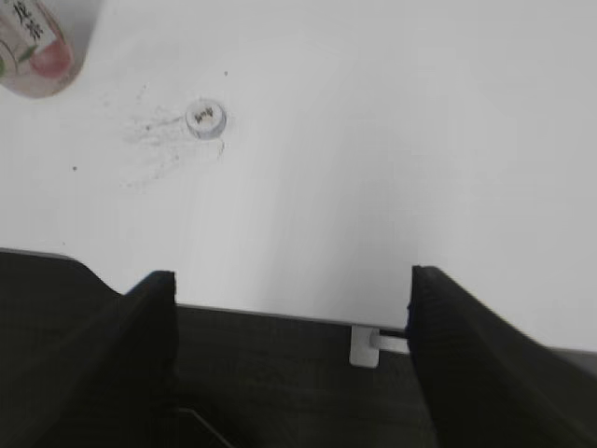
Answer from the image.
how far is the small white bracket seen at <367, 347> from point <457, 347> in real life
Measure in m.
1.031 m
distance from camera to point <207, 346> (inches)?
42.2 in
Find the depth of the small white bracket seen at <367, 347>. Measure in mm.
1069 mm
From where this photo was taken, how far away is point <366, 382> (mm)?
1053 mm
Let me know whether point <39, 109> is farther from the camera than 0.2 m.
yes
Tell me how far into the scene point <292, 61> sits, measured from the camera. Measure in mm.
386 mm
